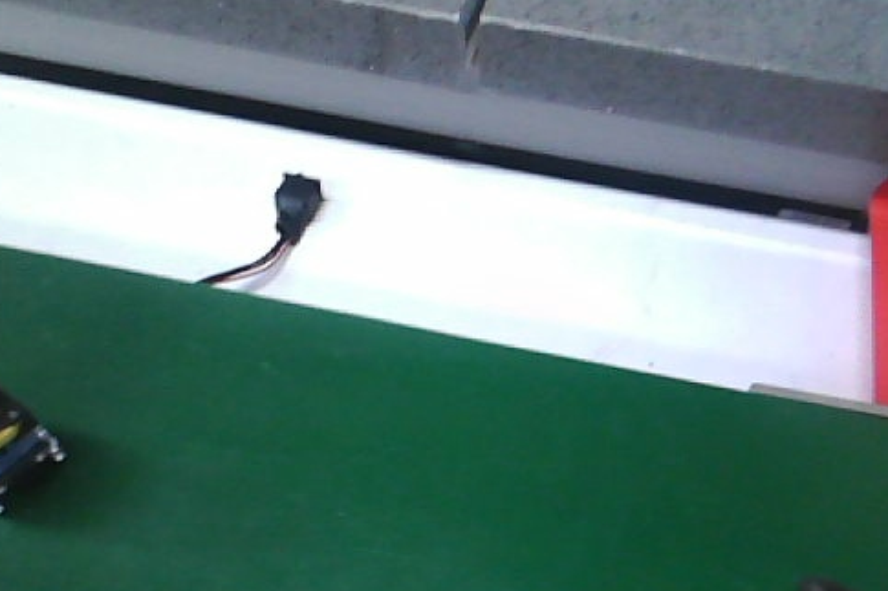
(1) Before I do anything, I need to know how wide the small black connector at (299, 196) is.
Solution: ~2.2 cm
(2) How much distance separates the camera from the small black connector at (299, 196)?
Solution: ~47.2 cm
